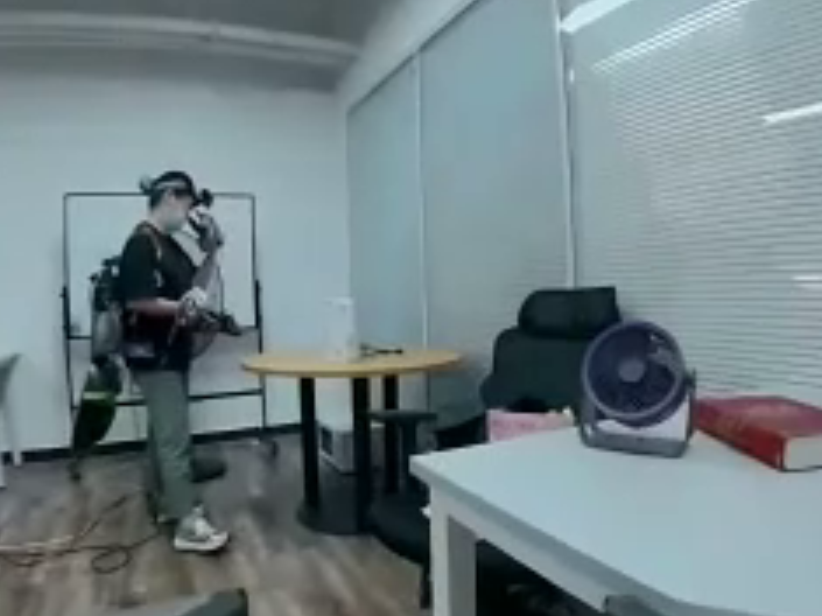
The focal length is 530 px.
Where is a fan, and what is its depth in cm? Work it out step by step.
Position in the image: (634, 383)
Opposite edges: (578, 388), (694, 388)
Size in the image = 694 - 578 = 116 px
Physical size ≈ 16.8 cm
Distance = focal length * physical size / size in the image = 530 * 16.8 / 116 = 76.8 cm
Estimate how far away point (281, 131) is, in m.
3.748
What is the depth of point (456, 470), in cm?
71.8
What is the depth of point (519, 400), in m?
1.563
